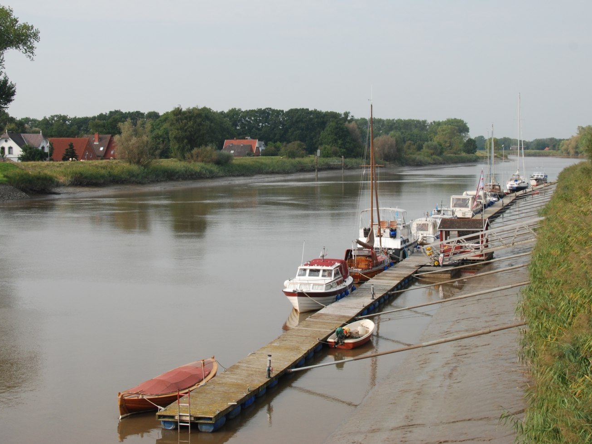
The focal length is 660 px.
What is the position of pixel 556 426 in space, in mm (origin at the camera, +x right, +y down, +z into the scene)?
(3674, 2880, 9201)

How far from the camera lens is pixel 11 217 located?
5995 cm

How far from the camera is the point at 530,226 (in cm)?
3913

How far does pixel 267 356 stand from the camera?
18888 millimetres

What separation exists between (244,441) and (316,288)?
37.2 ft

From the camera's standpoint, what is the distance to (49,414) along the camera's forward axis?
17.2 metres

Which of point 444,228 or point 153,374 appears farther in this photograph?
point 444,228

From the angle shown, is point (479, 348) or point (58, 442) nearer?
point (58, 442)

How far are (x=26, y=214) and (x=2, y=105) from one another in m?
20.4

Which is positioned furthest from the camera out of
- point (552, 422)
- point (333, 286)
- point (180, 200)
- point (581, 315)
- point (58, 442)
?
point (180, 200)

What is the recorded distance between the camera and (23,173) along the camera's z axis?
79827mm

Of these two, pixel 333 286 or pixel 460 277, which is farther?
pixel 460 277

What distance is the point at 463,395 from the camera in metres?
16.2

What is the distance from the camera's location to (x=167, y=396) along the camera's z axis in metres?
16.7

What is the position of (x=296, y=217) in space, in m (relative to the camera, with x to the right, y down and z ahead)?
(0.04, -0.44, 60.13)

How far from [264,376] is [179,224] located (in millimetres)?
38514

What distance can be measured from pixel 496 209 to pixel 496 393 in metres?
52.2

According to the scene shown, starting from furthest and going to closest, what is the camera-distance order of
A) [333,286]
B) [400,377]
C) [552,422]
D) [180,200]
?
[180,200] > [333,286] > [400,377] > [552,422]

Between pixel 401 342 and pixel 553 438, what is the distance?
1386cm

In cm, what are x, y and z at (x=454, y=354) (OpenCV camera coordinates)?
(480, 400, 1977)

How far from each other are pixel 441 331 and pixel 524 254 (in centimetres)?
643

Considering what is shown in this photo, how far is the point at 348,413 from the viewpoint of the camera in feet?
56.0

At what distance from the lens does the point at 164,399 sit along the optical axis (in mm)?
16718
